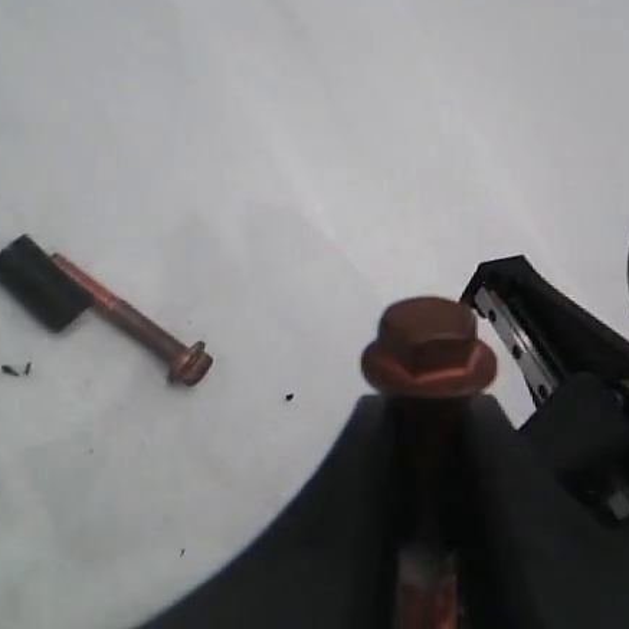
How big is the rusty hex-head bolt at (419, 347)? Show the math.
Physical span ≈ 1.9 cm
Endpoints: (367, 347), (488, 347)
Apparent span = 488 − 367 = 121 px
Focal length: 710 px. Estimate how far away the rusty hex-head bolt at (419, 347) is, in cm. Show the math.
Distance from the camera = focal length × physical span / apparent span = 710 × 1.9 / 121 = 11.1 cm
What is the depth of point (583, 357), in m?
0.210
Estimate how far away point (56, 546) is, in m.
0.227
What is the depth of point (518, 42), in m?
0.722
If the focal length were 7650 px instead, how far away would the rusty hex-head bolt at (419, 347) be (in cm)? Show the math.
Distance from the camera = focal length × physical span / apparent span = 7650 × 1.9 / 121 = 120.1 cm
